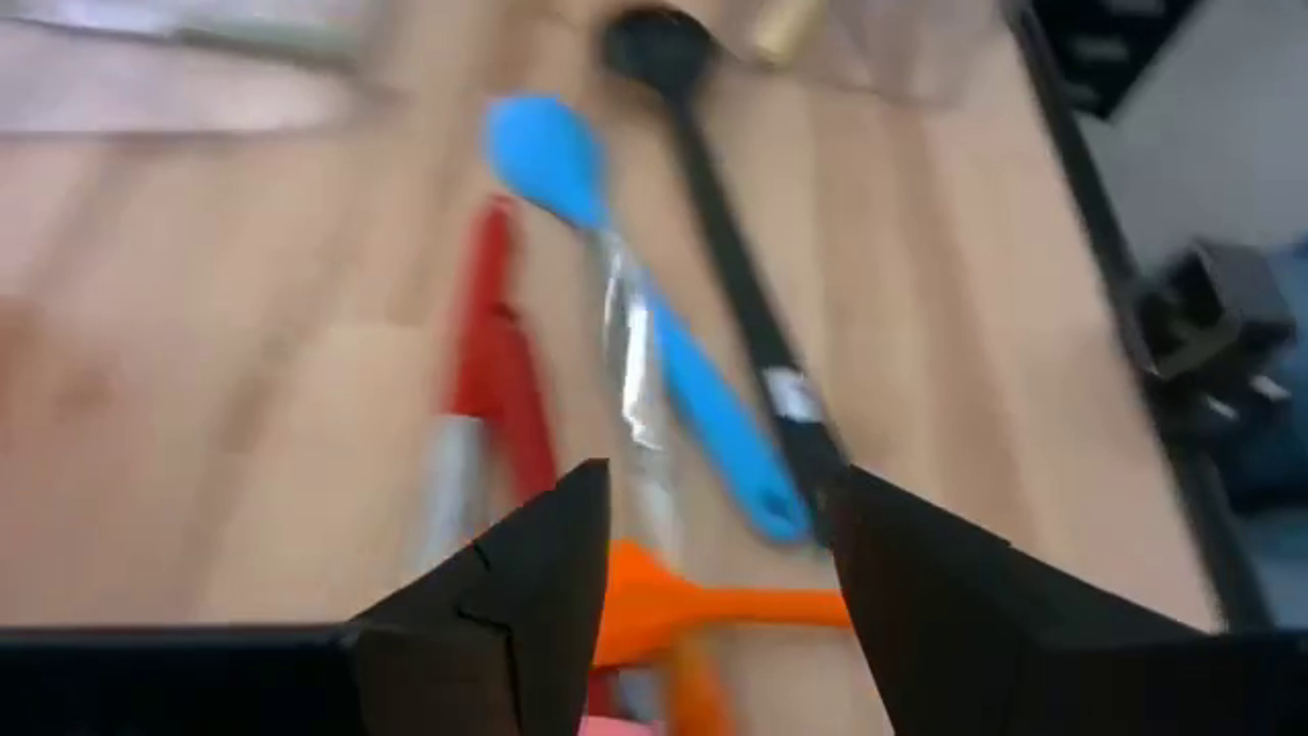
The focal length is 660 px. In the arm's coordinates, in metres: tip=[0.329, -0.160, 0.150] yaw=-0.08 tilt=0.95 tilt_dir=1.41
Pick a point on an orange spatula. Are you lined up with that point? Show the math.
Orange spatula: at (716, 610)
Where the gripper would land if lowered vertically: (650, 645)
Error right in the image ≈ 0.021 m
Error up in the image ≈ 0.012 m
Image right, in the arm's axes = (cos(yaw), sin(yaw)) = (cos(-0.08), sin(-0.08)) = (0.997, -0.080)
Image up, in the arm's axes = (-sin(yaw), cos(yaw)) = (0.080, 0.997)
Move = error right × image right + error up × image up = 0.021 × (0.997, -0.080) + 0.012 × (0.080, 0.997) = (0.022, 0.010) m
New position = tip + move = (0.329, -0.160) + (0.022, 0.010) = (0.351, -0.150) m
Distance to move = √(0.022² + 0.010²) = 0.024 m
Lined up (within 0.02 m)? 0.024 ≥ 0.02, so no
